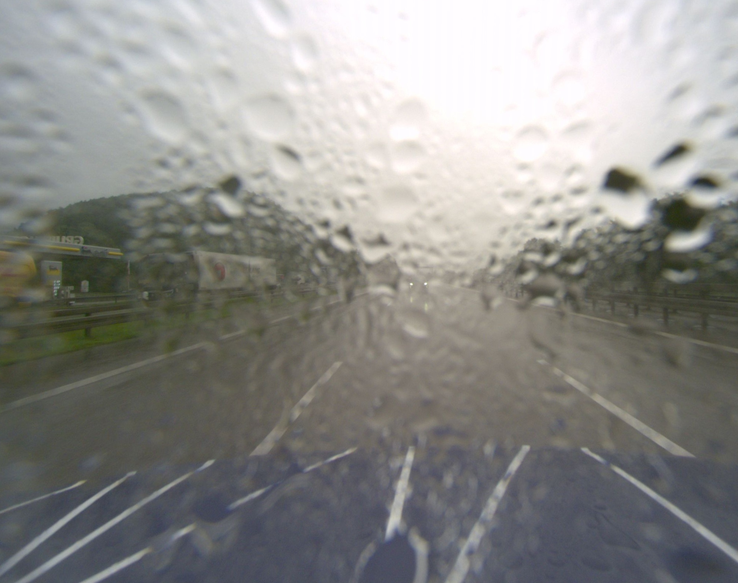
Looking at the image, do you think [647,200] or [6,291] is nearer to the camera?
[6,291]

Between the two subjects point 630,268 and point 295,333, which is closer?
point 295,333

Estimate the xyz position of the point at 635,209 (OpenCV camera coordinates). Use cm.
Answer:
(3715, -1137, 4172)

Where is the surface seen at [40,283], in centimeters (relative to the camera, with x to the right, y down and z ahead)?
(-1379, -37, 1643)

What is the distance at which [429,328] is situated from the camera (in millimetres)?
10156

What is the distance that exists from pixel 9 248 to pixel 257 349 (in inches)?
1319

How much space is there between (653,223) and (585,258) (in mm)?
18176

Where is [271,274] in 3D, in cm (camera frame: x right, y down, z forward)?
(-1020, -190, 3835)

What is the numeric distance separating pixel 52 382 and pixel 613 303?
14.7 metres

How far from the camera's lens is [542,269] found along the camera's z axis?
7413 centimetres

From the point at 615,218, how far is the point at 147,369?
59064mm

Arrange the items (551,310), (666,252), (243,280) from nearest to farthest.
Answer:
(551,310) → (243,280) → (666,252)

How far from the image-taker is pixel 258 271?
35.5 meters

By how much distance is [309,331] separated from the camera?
10.9m

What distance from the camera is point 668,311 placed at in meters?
8.32

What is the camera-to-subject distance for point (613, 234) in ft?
148

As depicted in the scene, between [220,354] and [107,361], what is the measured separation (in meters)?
2.24

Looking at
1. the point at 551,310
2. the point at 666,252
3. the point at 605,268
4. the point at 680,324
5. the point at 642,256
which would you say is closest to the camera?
the point at 680,324

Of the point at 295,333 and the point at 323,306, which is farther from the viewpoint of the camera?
the point at 323,306

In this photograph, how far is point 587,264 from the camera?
54.0m

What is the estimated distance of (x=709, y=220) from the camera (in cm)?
3170

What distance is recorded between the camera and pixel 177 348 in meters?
9.38

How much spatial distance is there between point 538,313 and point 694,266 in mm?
33509
